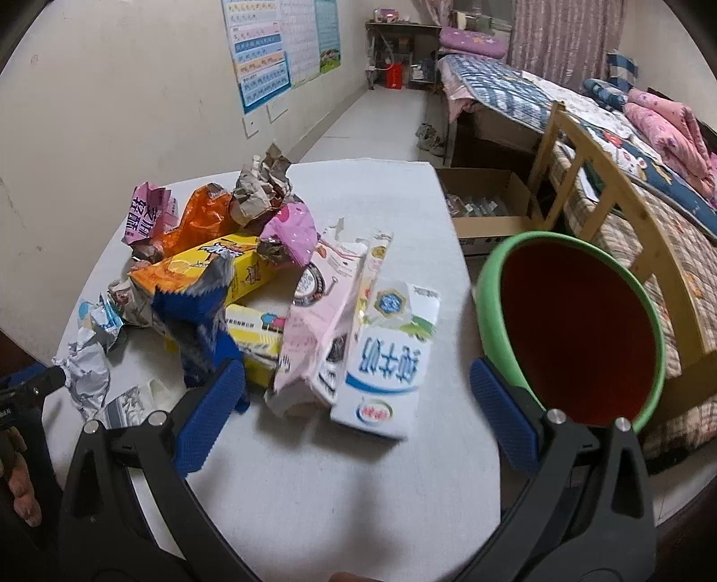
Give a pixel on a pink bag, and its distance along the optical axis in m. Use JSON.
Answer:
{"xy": [323, 323], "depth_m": 0.174}

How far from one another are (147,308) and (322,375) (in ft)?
0.47

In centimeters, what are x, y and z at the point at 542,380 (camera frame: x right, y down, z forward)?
(26.8, 14.2, 31.4)

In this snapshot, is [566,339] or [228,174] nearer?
[566,339]

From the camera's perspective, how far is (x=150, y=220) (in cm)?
25.9

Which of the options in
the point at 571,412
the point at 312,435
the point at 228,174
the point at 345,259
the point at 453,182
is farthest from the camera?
the point at 453,182

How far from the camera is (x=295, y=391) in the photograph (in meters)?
0.14

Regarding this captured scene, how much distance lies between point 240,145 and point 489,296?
96.7 centimetres

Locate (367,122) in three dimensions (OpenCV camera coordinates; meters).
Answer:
(0.070, -1.024, 1.573)

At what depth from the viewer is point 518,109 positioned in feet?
1.89

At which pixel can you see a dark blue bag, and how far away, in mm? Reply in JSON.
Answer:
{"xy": [197, 323], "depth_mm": 114}

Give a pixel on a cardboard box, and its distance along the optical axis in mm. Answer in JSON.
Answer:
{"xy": [484, 206], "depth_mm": 788}

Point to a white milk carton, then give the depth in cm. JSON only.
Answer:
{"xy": [390, 358], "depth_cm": 17.2}

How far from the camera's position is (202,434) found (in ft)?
0.23

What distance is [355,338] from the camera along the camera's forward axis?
16.5 centimetres

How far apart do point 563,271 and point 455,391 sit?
0.726 feet

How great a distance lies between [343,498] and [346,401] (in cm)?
7.6

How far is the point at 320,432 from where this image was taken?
17.8 cm

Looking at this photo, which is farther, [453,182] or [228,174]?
[453,182]

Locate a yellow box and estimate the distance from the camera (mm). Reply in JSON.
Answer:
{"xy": [250, 277], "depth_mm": 228}

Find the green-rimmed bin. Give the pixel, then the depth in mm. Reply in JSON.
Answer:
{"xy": [489, 287], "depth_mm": 204}

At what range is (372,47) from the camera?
6.184 feet

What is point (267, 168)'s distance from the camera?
0.840ft
